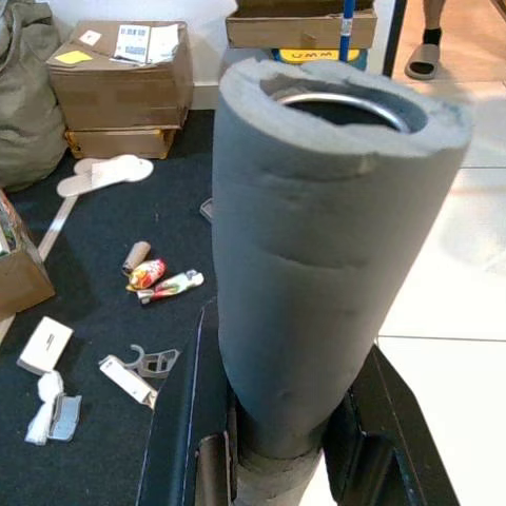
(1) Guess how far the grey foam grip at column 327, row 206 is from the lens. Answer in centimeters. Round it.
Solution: 5 cm from the camera.
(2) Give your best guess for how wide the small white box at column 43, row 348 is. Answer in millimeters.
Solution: Roughly 72 mm.
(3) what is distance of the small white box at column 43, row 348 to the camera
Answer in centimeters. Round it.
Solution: It's about 91 cm away.
